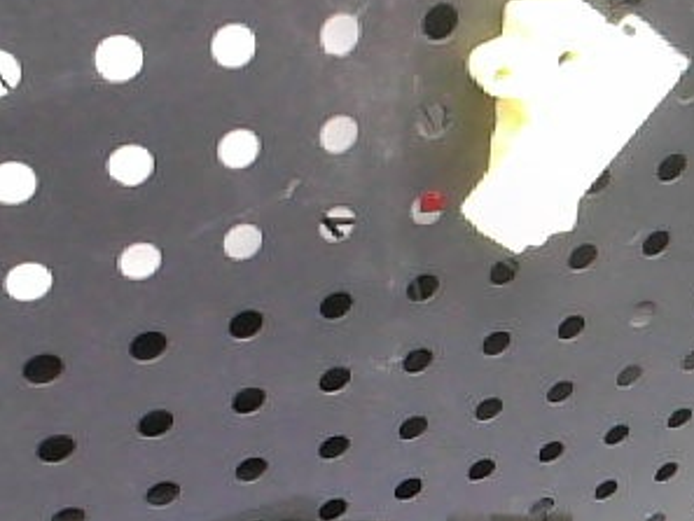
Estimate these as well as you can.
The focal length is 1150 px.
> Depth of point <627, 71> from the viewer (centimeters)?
Close to 17.4 centimeters.
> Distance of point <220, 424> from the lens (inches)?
Maybe 7.8 inches.
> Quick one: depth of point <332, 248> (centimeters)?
Approximately 19.0 centimeters.
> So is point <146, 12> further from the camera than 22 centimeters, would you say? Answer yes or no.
no
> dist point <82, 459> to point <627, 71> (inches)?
About 4.2 inches apart.
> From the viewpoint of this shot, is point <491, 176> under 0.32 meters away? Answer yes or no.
yes
